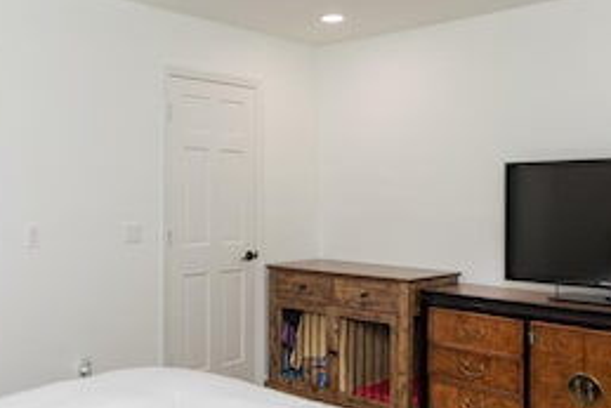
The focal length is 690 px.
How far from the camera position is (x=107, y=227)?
146 inches

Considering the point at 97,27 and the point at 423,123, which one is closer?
the point at 97,27

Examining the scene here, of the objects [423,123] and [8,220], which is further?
[423,123]

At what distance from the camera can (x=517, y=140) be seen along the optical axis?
412 centimetres

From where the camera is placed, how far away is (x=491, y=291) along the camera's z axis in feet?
13.1

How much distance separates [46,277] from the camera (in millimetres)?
3433

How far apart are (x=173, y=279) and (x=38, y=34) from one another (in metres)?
1.58

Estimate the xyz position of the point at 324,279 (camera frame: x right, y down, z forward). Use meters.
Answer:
(0.10, 0.47, 4.31)

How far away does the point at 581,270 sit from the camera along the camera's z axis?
3661mm

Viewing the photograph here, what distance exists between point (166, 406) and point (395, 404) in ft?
7.45

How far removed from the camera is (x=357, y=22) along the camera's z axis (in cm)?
438

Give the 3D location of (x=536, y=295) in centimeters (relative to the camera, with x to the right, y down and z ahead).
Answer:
(123, 49, 382)

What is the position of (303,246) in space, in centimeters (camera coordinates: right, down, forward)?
(-3, 30, 496)

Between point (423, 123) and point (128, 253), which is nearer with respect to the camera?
point (128, 253)

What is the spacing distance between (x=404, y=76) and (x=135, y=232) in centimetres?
204

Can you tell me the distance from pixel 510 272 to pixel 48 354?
8.30 feet

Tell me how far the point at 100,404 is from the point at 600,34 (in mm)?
3230

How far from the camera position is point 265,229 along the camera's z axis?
468cm

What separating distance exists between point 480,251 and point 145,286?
200 centimetres

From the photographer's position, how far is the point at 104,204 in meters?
3.70

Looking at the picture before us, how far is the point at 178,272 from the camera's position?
4.12 m
